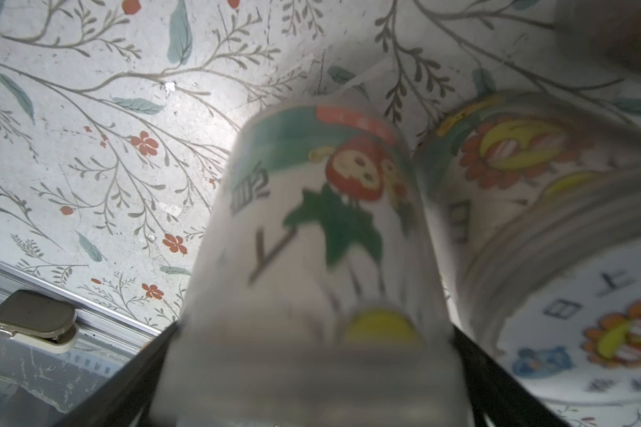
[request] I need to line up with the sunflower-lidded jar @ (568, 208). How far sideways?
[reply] 6.5 cm right, roughly.
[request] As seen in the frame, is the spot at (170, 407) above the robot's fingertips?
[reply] No.
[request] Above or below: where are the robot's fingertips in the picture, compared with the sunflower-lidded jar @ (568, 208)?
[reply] In the picture, the robot's fingertips are below the sunflower-lidded jar @ (568, 208).
